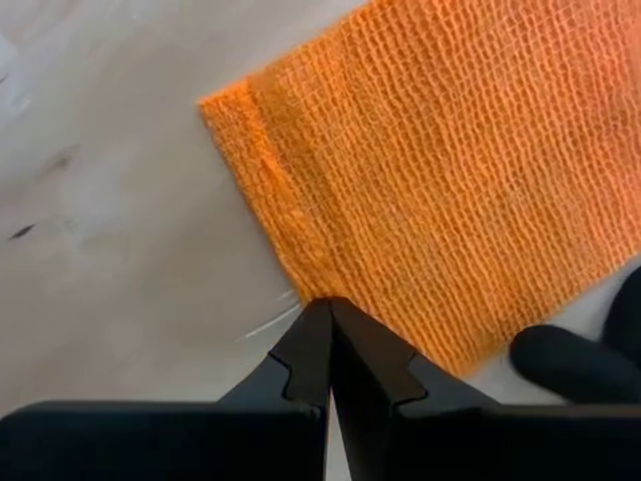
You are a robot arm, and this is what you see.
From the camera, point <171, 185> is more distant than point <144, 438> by 0.058 metres.
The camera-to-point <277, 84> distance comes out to 0.092 metres.
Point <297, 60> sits 0.092 metres from the camera.
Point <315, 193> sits 0.101 metres from the camera.
